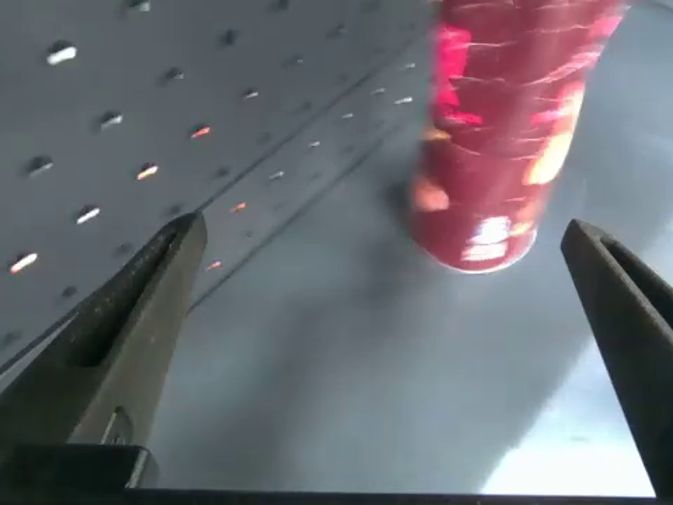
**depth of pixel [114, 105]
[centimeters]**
Approx. 13.0 centimeters

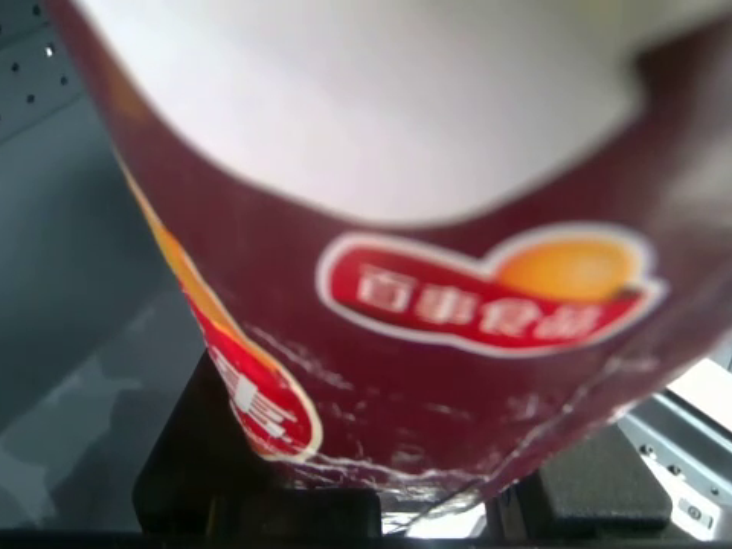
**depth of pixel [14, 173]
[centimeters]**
Approx. 28.4 centimeters

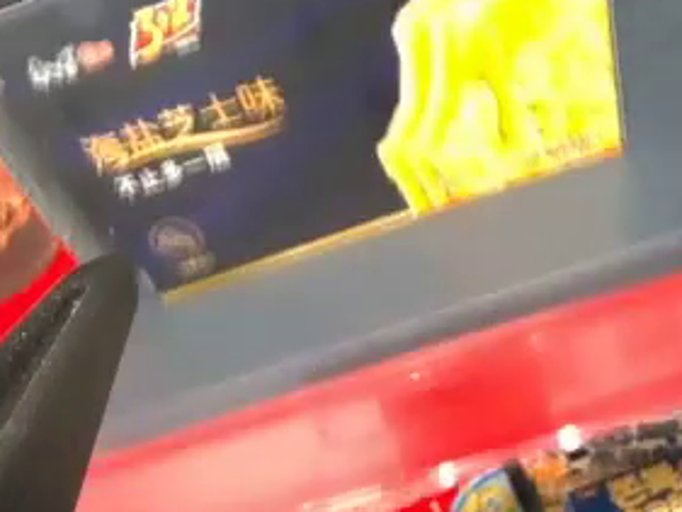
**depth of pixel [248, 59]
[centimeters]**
Approx. 20.9 centimeters

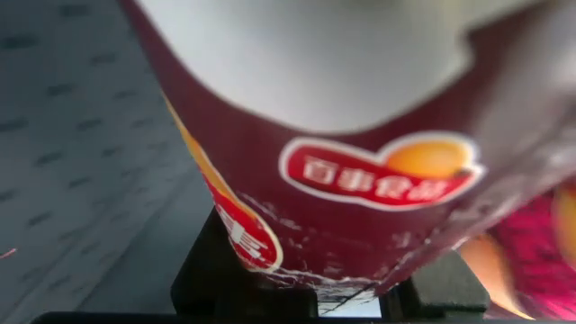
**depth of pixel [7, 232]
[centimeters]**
Approx. 13.1 centimeters

